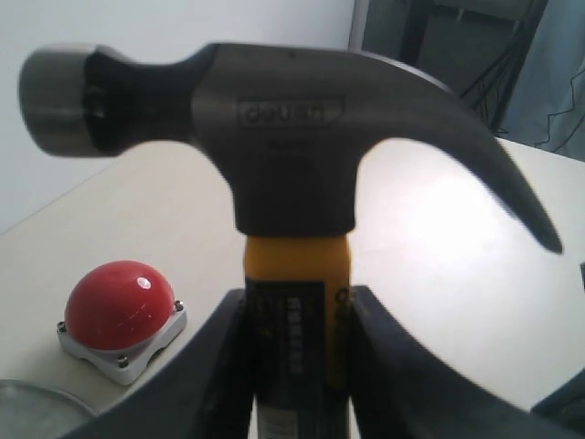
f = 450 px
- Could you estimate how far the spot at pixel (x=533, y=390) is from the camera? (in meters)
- 0.410 meters
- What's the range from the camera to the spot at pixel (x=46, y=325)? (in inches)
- 16.9 inches
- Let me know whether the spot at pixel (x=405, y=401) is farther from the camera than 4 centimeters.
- Yes
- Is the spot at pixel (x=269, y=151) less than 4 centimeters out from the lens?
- No
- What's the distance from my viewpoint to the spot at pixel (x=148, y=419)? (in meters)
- 0.064 meters
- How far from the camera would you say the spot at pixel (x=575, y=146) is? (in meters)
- 1.524 meters
